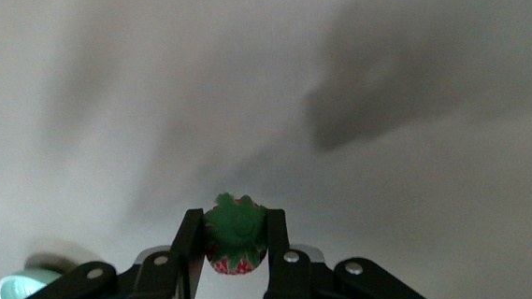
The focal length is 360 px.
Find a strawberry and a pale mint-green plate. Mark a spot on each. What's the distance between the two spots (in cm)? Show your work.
Strawberry: pixel (235, 223), depth ≈ 14.6 cm
Pale mint-green plate: pixel (15, 287), depth ≈ 40.6 cm
Offset in the image plane ≈ 31.3 cm
Depth offset = 40.6 - 14.6 = 26.0 cm
Distance = √(offset in the image plane² + depth offset²) = √(31.3² + 26.0²) = 40.7 cm
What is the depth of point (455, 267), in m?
0.216
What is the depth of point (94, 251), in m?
0.356
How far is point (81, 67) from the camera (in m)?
0.252
